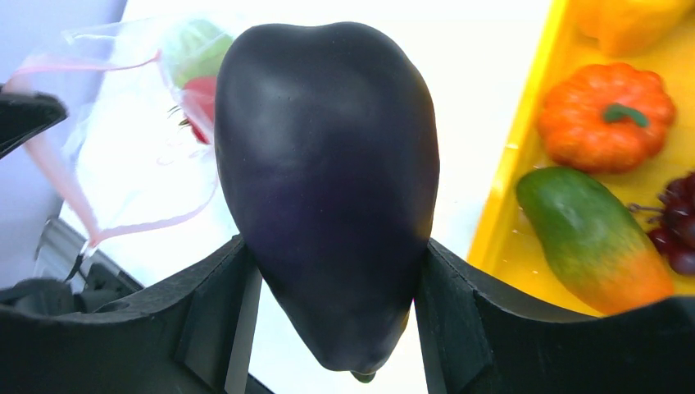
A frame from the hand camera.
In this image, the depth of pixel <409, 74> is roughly 0.104 m.
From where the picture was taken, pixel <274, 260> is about 0.114 m away.
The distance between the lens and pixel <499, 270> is 0.307 m.
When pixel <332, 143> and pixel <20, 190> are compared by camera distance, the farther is pixel <20, 190>.
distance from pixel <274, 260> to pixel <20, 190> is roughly 0.758 m
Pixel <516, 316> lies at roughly 0.062 m from the camera.
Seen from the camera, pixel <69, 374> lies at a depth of 0.046 m.
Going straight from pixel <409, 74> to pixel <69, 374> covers 0.099 m.
